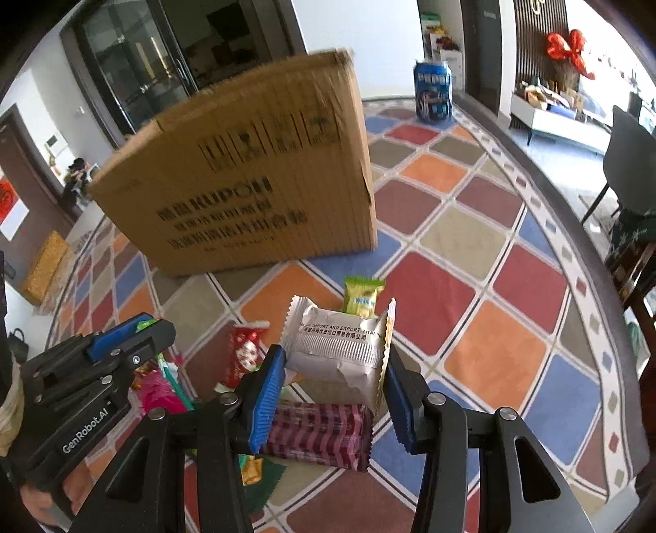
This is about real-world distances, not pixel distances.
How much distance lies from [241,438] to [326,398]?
10.6 centimetres

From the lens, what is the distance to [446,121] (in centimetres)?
33.1

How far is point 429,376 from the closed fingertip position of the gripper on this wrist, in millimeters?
73

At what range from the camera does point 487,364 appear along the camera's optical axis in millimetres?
145

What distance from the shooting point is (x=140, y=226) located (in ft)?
0.566

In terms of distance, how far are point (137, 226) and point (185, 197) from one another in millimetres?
72

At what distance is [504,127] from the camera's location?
63.93 inches

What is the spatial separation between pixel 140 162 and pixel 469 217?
0.282 m

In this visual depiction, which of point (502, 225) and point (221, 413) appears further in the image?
point (502, 225)

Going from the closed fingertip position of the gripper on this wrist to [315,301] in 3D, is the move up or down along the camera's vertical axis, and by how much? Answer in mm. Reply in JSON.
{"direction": "up", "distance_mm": 22}

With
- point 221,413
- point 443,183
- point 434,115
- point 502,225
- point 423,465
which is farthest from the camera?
point 434,115

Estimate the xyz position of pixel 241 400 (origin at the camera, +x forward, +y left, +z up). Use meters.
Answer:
(0.074, 0.030, -0.039)

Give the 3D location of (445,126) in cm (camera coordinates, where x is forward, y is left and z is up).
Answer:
(32.5, -18.7, 25.6)

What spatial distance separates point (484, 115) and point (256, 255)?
47.4cm

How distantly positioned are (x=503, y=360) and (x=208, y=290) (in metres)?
0.266

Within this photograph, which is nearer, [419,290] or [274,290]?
[419,290]

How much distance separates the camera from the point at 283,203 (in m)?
0.165

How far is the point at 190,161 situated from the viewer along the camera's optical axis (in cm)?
12.8

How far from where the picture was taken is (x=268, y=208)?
0.551 ft

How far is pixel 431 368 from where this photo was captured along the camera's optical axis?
6.07 inches

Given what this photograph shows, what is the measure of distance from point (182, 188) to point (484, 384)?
246 mm

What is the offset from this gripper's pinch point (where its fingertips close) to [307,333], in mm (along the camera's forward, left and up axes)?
(-20, 11, 14)

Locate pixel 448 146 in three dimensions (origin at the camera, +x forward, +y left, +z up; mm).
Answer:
(289, -163, 191)

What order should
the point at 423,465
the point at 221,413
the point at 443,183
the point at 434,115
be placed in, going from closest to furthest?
the point at 221,413 < the point at 423,465 < the point at 443,183 < the point at 434,115

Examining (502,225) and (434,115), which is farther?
(434,115)

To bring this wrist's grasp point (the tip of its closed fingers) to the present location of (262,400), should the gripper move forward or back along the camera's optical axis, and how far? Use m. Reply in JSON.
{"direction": "back", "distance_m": 0.053}

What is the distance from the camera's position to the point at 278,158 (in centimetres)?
13.3
